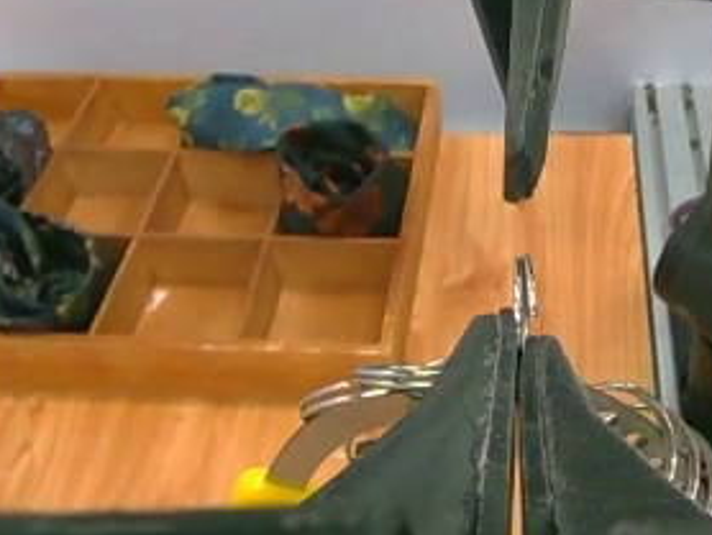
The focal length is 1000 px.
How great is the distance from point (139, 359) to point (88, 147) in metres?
0.201

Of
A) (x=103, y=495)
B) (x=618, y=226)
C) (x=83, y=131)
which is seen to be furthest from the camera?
(x=83, y=131)

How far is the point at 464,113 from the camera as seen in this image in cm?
82.6

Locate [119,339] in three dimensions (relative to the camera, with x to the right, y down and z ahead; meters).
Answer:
(-0.132, 0.040, 0.601)

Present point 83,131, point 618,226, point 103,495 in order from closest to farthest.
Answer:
1. point 103,495
2. point 618,226
3. point 83,131

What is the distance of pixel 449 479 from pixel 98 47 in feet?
2.643

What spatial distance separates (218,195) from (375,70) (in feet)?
0.577

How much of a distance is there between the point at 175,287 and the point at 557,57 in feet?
1.778

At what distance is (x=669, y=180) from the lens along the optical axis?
70.8cm

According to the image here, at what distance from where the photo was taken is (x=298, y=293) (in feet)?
2.192

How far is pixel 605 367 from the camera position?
602 mm

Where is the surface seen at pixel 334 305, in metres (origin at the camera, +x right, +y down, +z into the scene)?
(-0.012, 0.024, 0.659)

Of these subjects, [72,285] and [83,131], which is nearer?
[72,285]

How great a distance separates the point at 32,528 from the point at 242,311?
2.073 ft

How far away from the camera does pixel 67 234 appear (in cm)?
63.0

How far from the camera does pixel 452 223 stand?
707 mm

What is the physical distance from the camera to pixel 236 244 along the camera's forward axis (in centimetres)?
65.4

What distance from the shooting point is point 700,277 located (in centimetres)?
47.4

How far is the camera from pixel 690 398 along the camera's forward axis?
550 millimetres

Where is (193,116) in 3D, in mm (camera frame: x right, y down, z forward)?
(-110, -105, 711)

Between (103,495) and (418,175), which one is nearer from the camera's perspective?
(103,495)

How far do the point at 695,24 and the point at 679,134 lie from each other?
0.092 m
